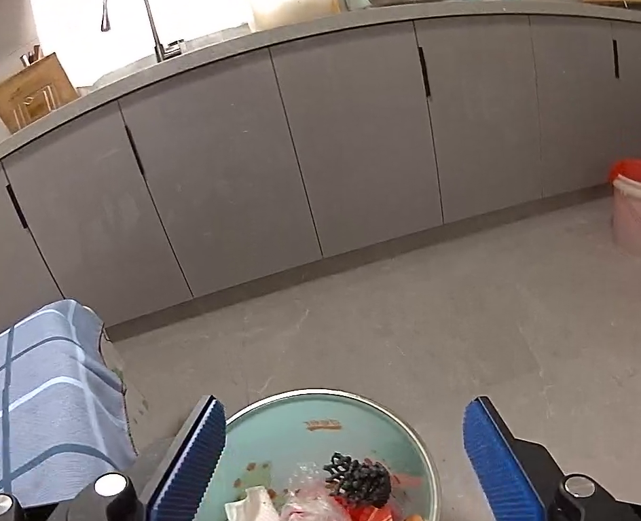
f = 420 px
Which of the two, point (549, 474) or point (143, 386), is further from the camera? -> Point (143, 386).
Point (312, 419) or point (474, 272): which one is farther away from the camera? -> Point (474, 272).
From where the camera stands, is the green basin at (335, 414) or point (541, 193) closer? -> The green basin at (335, 414).
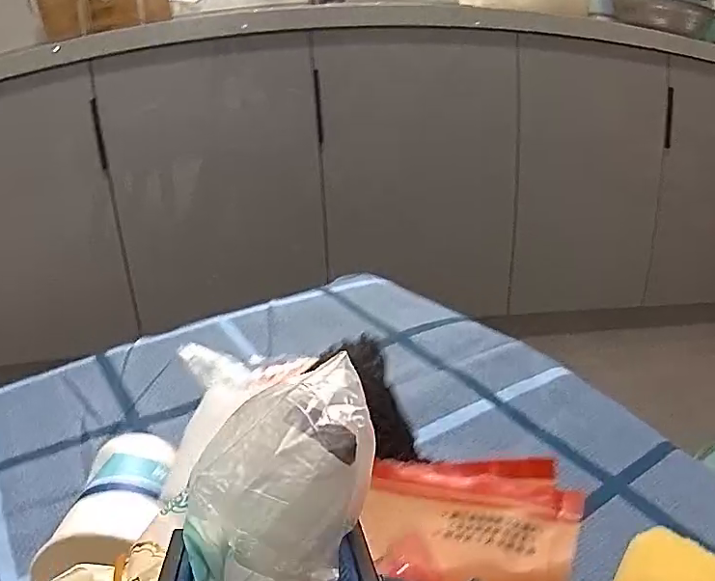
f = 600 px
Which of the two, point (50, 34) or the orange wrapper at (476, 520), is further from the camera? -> Point (50, 34).
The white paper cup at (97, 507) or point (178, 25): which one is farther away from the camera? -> Point (178, 25).
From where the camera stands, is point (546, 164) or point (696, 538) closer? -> Point (696, 538).
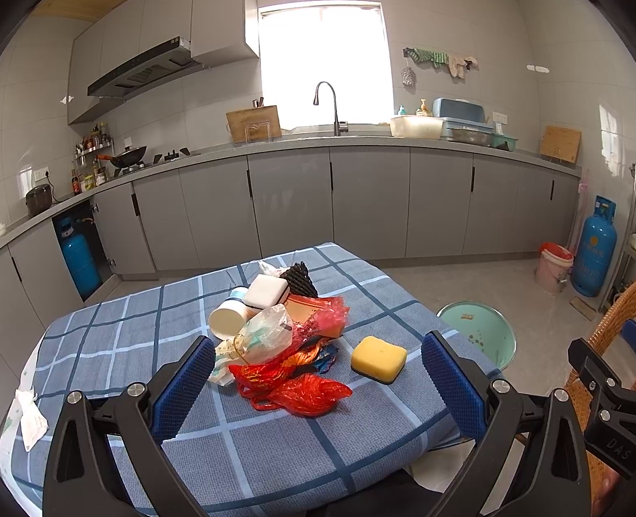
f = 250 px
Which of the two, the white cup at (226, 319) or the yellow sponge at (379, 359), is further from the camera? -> The white cup.
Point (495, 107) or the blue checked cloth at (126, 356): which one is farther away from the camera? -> Point (495, 107).
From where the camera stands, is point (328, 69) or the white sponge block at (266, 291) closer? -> The white sponge block at (266, 291).
